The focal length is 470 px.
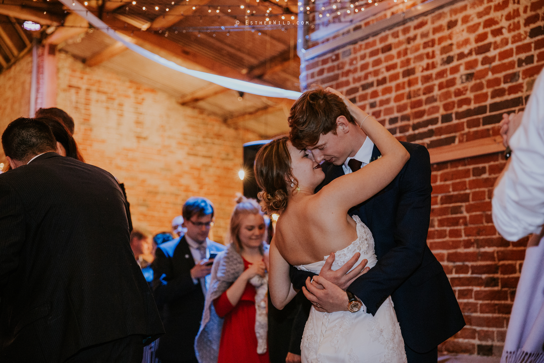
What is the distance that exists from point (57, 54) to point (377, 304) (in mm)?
9375

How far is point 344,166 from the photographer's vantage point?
2346 millimetres

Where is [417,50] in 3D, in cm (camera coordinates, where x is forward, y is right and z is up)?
(423, 131, 118)

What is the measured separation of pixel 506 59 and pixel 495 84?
0.67 ft

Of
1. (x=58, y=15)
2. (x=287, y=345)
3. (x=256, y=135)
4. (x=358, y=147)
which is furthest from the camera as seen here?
(x=256, y=135)

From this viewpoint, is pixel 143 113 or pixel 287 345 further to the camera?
pixel 143 113

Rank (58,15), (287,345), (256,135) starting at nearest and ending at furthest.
1. (287,345)
2. (58,15)
3. (256,135)

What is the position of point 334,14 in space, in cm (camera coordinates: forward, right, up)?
(485, 65, 172)

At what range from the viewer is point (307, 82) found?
5.14 m

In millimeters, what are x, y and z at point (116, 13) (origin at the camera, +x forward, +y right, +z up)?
(6355, -2107, 2274)

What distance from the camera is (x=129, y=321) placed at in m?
1.89

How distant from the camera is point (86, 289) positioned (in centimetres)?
183

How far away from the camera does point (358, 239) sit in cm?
192

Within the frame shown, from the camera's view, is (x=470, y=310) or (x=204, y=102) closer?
(x=470, y=310)

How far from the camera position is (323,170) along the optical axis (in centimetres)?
252

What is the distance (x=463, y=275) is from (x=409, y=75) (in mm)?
1809

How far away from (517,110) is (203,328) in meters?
2.85

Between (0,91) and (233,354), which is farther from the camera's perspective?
(0,91)

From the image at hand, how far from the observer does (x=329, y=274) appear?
6.16 feet

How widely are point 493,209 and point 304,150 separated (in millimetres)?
1029

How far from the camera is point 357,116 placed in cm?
208

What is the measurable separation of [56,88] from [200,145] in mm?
3239

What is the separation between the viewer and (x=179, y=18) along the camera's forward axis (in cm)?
654
